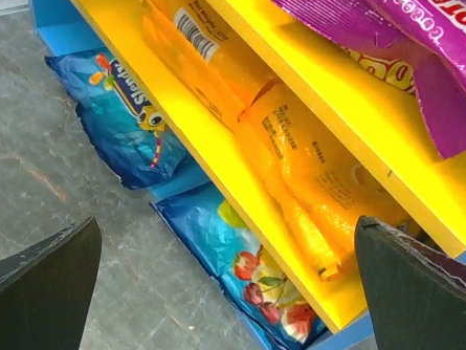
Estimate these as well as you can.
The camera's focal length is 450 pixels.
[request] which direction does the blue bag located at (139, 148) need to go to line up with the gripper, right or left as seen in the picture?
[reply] right
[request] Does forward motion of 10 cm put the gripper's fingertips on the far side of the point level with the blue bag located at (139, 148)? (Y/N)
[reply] N.
